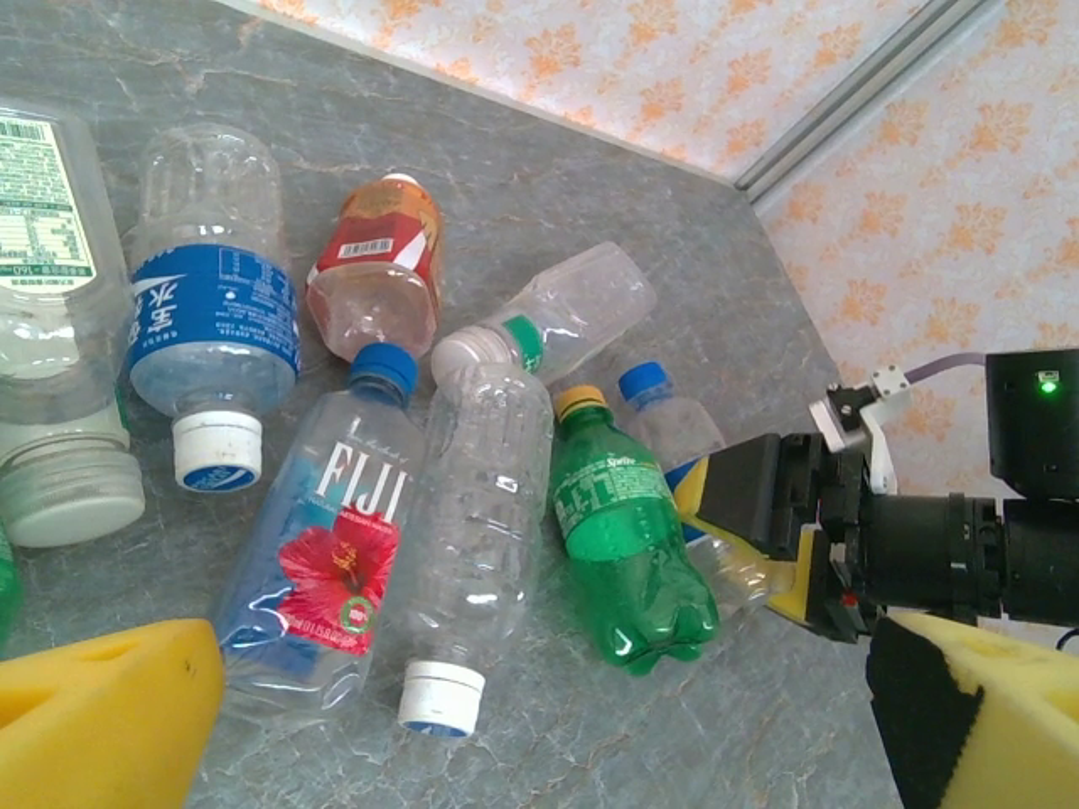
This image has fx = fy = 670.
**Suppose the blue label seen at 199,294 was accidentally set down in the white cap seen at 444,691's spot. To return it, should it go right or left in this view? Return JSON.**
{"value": "left"}

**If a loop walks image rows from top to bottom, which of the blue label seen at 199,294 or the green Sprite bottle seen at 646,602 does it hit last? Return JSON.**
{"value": "the green Sprite bottle"}

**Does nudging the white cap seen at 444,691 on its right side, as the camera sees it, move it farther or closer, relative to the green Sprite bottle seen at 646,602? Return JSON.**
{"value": "farther"}

